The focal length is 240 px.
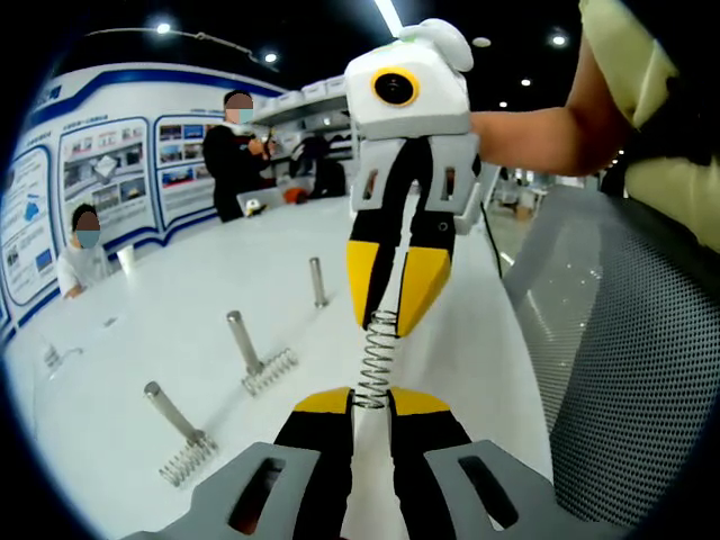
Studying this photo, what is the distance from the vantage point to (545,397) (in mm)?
139

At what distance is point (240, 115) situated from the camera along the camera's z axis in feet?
6.889

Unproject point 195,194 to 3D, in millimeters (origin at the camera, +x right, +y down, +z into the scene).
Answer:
(-1716, -830, 1849)

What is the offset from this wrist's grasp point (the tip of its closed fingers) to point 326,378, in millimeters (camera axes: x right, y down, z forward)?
(-34, 22, 59)

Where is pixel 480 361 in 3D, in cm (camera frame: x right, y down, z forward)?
(9.7, 7.2, 17.6)

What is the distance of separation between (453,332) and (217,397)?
0.221 m

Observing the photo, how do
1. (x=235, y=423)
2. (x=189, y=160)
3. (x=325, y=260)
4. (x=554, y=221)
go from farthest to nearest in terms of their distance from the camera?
(x=189, y=160) > (x=325, y=260) > (x=554, y=221) > (x=235, y=423)

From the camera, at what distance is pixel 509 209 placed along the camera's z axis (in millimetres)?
4366

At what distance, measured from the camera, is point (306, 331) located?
0.766 feet

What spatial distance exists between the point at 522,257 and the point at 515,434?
24.8 cm

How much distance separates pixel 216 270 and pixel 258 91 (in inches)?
127.25

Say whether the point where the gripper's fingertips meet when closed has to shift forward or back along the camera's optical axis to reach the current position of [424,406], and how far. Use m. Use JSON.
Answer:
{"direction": "back", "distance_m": 0.033}

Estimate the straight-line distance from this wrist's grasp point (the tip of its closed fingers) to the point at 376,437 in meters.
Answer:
0.044

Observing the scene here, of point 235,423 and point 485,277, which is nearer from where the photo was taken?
point 235,423

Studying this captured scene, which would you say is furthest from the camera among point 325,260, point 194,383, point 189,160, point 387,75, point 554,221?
point 189,160

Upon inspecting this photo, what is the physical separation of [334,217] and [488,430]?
80.7cm

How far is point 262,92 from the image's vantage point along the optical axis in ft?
7.558

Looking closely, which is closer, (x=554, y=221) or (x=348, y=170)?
(x=554, y=221)

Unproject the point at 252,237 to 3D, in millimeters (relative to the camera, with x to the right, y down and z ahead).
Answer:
(-343, -117, 661)

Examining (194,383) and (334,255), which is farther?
(334,255)

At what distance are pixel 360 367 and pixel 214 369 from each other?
0.452 feet

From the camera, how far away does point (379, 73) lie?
0.093 metres

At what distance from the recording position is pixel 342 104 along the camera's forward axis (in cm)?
211.0

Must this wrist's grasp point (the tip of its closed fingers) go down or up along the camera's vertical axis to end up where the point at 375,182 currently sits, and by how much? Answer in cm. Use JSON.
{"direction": "up", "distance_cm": 11.8}

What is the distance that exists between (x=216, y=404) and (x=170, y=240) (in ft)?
7.661

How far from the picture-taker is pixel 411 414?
0.258 feet

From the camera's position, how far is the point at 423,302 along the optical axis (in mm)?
114
